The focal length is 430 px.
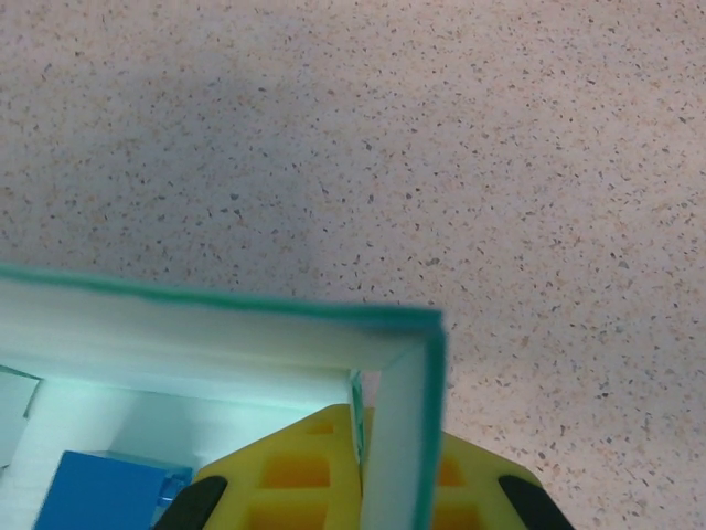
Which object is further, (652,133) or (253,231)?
(652,133)

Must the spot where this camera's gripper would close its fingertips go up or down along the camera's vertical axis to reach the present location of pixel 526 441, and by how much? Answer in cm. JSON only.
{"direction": "down", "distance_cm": 4.4}

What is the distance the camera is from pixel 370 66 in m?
0.258

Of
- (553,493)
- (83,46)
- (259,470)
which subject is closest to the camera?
(259,470)

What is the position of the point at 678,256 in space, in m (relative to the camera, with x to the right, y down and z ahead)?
(0.174, -0.007, 0.229)

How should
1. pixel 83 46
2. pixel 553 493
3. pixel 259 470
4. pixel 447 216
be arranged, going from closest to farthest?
pixel 259 470, pixel 553 493, pixel 447 216, pixel 83 46

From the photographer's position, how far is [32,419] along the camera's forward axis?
186 mm

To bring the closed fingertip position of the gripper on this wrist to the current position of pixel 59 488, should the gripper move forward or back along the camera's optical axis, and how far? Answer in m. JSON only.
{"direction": "forward", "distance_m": 0.052}

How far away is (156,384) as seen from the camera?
0.580ft

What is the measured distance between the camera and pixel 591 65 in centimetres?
26.6

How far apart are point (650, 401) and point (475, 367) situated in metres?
0.085

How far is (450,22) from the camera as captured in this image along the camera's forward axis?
27.1 centimetres

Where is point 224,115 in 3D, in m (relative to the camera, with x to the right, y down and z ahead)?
(-0.073, -0.087, 0.242)

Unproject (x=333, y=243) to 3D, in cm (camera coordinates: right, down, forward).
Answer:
(-1.1, -1.3, 22.2)

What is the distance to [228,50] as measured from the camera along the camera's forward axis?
25.7 cm

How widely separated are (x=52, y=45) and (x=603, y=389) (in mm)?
356

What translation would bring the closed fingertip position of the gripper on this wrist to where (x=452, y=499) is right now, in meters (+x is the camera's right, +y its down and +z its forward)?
(0.012, -0.003, -0.034)

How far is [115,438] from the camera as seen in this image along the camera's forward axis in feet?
0.616

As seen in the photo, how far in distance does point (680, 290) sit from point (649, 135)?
9.5cm

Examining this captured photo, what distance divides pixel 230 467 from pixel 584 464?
18.7cm

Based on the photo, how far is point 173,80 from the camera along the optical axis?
0.248m

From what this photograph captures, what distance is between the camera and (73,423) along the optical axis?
0.188 metres

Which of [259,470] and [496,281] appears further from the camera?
[496,281]

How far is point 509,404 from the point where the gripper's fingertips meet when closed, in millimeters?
132

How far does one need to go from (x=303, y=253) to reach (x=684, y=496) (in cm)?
20.7

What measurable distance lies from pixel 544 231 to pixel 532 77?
102 mm

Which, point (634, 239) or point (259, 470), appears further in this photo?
point (634, 239)
